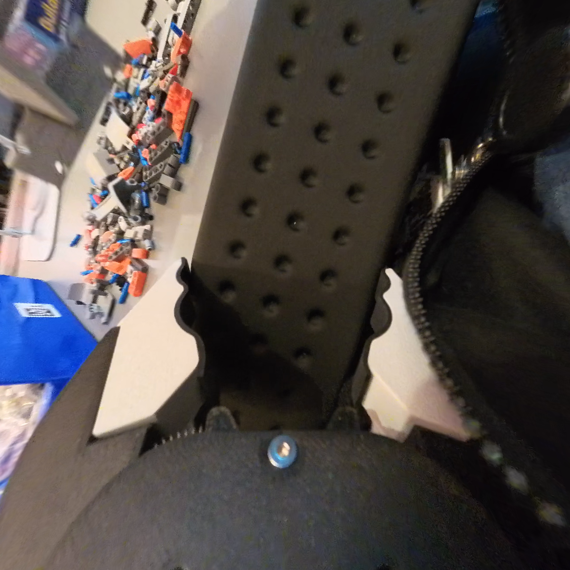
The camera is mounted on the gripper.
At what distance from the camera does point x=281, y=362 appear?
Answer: 4.8 inches
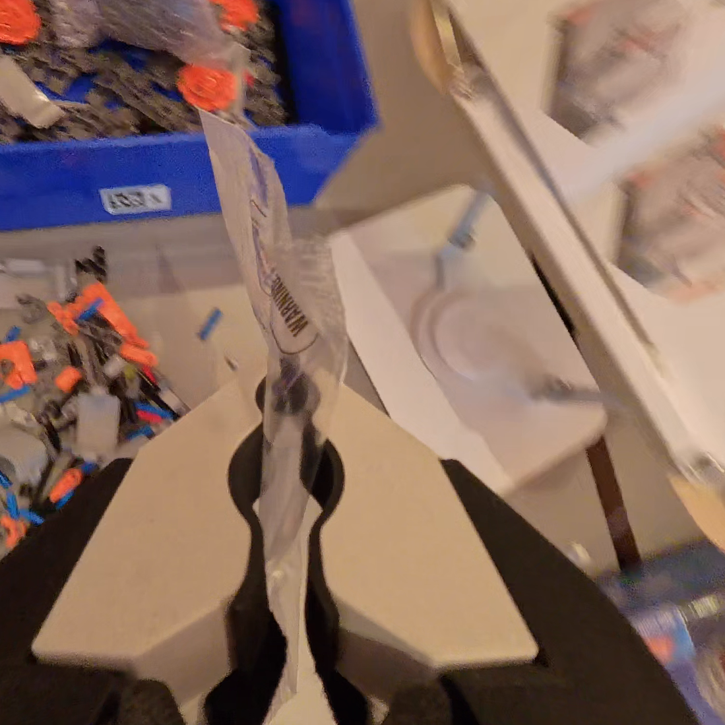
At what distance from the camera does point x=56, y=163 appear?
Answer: 10.7 inches
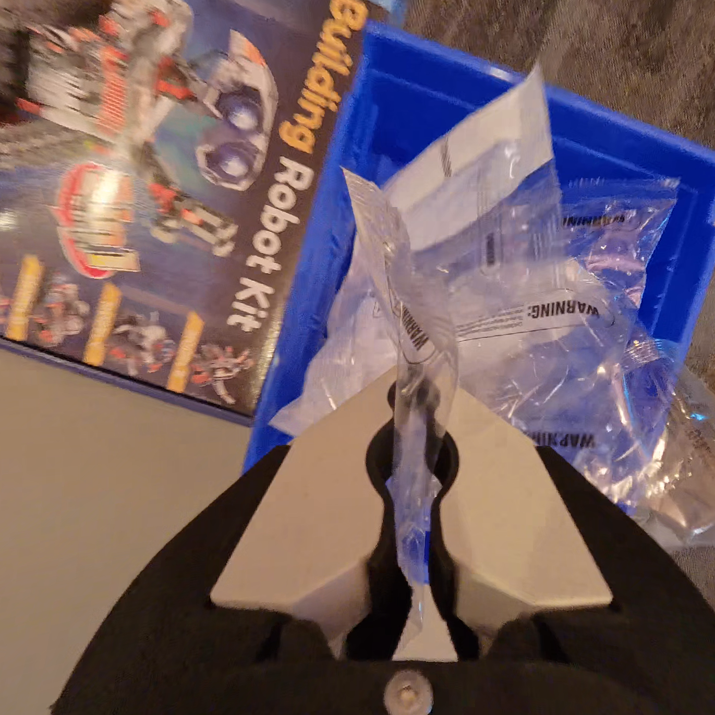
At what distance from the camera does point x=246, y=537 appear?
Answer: 2.9 inches
